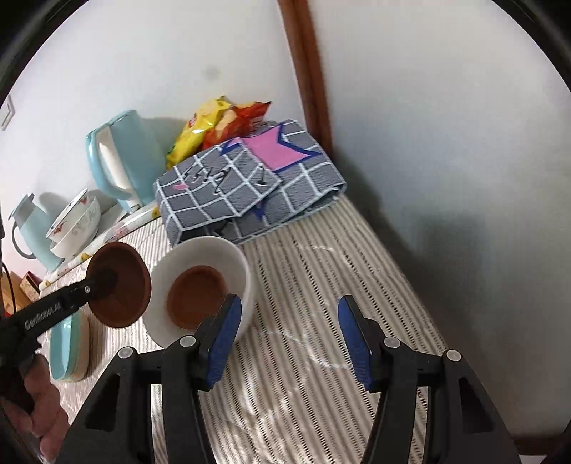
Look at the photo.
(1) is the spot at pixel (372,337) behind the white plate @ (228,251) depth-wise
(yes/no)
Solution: No
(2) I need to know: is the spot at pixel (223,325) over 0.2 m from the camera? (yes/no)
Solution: No
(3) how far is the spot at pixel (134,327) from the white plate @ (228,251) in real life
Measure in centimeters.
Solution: 18.8
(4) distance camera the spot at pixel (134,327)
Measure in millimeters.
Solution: 228
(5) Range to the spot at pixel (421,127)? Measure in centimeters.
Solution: 22.8
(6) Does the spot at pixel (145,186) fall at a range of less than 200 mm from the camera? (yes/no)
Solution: No
